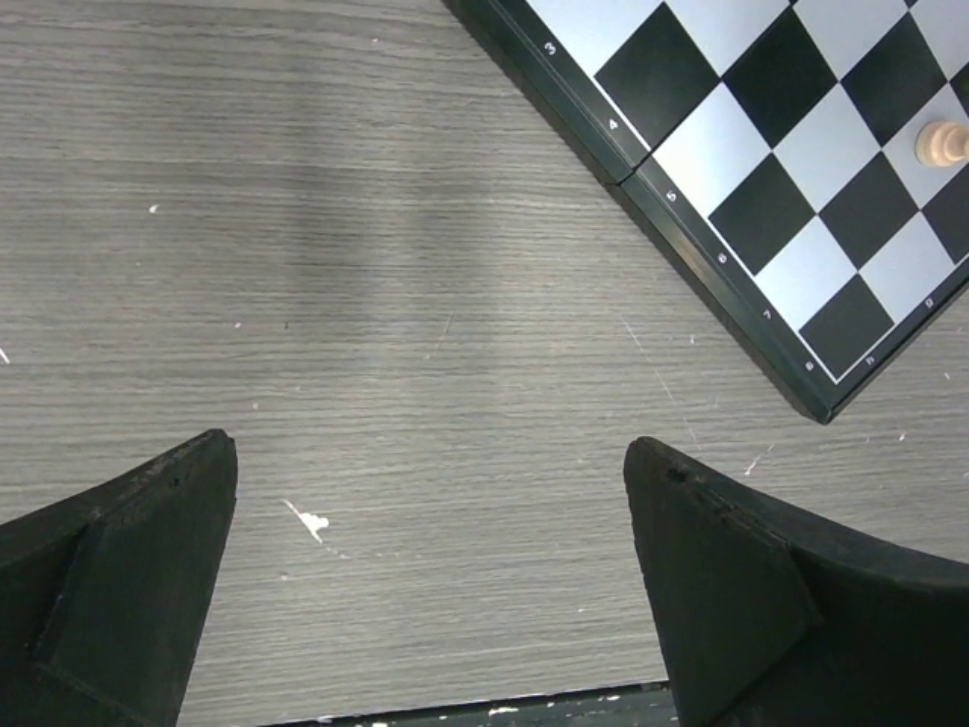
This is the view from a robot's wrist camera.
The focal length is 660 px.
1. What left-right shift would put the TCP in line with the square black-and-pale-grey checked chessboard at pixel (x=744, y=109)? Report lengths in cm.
My estimate is 10.5 centimeters right.
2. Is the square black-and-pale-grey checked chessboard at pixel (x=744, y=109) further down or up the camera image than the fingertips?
The square black-and-pale-grey checked chessboard at pixel (x=744, y=109) is further up in the camera image.
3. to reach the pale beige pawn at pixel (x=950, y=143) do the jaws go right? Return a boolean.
true
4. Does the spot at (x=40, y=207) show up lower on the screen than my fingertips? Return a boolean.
False.
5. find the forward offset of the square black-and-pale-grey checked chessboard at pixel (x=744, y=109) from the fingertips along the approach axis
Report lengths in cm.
Estimated 12.4 centimeters.
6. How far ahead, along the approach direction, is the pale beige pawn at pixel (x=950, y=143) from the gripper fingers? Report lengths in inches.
Close to 4.8 inches.
